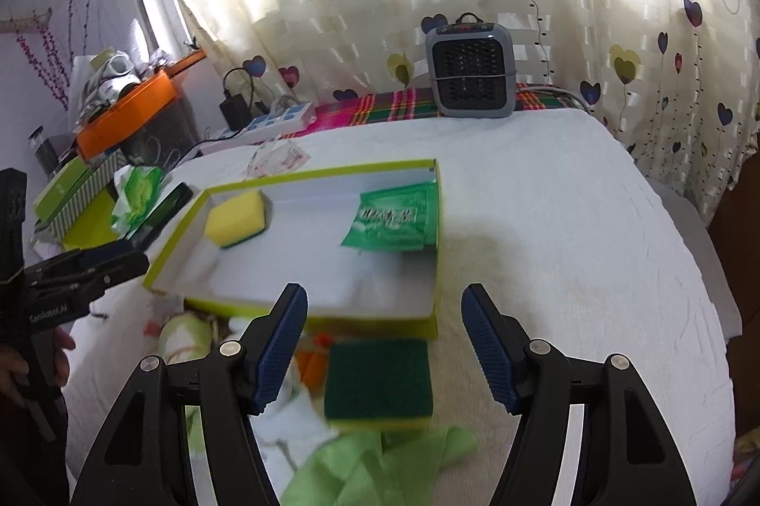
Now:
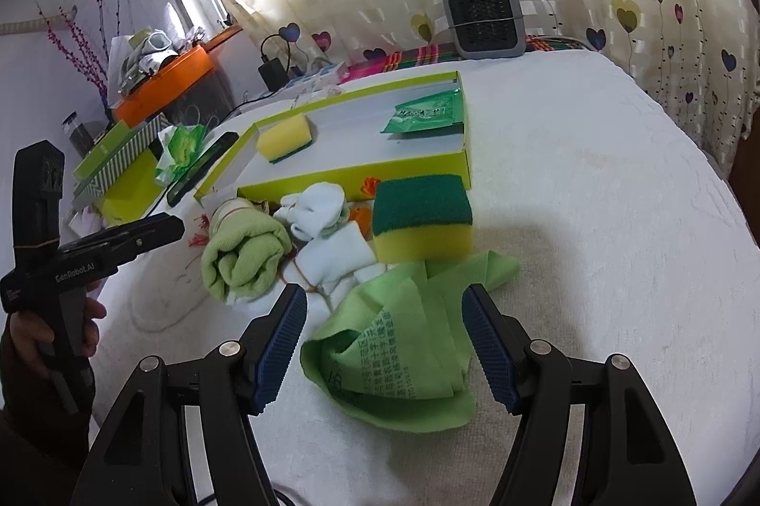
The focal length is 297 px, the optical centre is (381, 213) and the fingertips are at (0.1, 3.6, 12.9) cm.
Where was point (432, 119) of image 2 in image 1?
[400, 232]
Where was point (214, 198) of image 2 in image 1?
[162, 302]
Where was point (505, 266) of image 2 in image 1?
[462, 445]
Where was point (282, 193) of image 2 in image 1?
[230, 314]
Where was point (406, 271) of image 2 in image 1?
[362, 441]
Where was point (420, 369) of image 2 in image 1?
out of view
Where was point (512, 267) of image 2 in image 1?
[469, 447]
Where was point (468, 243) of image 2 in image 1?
[427, 424]
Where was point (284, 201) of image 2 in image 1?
[232, 325]
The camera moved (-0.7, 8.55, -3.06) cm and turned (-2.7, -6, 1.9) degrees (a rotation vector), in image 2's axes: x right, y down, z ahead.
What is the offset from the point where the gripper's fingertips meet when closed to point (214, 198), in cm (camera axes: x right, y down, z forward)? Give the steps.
Same point in image 1: (162, 302)
Lens distortion: too large to triangulate
Depth ≈ 24.5 cm
Right of the camera ≈ -15.5 cm
Down from the camera ≈ -1.5 cm
Offset = (right, down, depth) - fingertips = (-15.5, -1.5, 24.5) - (0.1, 3.6, 12.9) = (-15.6, -5.1, 11.6) cm
Is that point where the fingertips would close? no
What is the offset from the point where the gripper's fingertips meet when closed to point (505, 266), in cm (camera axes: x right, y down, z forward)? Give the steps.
Same point in image 1: (462, 445)
Lens distortion: too large to triangulate
Depth ≈ 14.5 cm
Right of the camera ≈ 6.5 cm
Down from the camera ≈ 2.8 cm
Offset = (right, down, depth) - fingertips = (6.5, 2.8, 14.5) - (0.1, 3.6, 12.9) = (6.4, -0.8, 1.6) cm
Is that point where the fingertips would close? no
